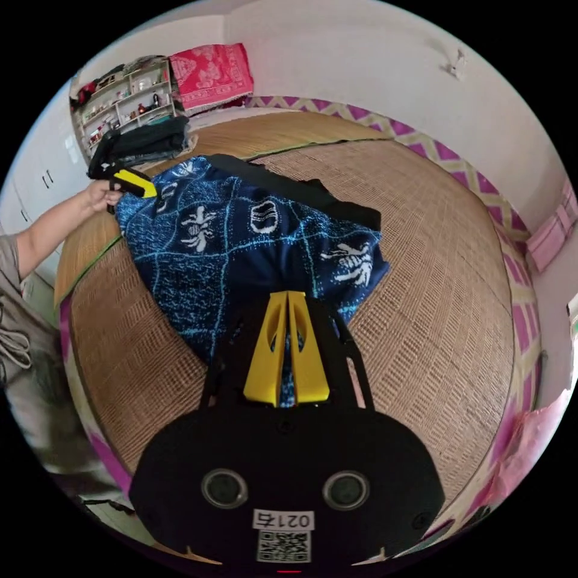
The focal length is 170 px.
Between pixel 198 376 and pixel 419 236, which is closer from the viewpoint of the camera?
pixel 198 376

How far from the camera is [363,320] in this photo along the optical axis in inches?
10.96

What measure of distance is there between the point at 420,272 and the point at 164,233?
0.598m

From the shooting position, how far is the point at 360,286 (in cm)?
24.9

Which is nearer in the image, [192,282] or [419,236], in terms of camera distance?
[192,282]

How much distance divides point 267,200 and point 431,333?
0.450 metres

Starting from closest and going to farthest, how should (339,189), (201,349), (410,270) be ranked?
(201,349) < (410,270) < (339,189)

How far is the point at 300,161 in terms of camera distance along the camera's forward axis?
1.791 feet

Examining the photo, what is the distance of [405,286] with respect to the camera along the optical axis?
0.317m

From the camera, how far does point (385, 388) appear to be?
227 millimetres

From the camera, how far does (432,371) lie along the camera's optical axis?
237 mm

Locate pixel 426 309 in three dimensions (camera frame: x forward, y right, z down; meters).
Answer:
(0.295, 0.288, 0.032)

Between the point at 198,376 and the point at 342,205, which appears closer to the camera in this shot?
the point at 198,376

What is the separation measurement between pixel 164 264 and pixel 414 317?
49.6cm

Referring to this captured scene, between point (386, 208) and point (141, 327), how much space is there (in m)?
0.697

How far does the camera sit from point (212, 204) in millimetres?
347

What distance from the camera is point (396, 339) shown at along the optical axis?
0.869 ft

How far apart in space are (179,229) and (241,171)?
28.0 cm

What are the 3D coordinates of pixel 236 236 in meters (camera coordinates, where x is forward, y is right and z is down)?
(0.301, -0.103, -0.110)

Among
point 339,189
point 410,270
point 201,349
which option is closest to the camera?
point 201,349

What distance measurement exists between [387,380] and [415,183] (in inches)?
34.80

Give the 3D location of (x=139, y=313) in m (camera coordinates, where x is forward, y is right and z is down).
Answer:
(0.247, -0.288, 0.035)

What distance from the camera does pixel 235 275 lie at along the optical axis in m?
0.267
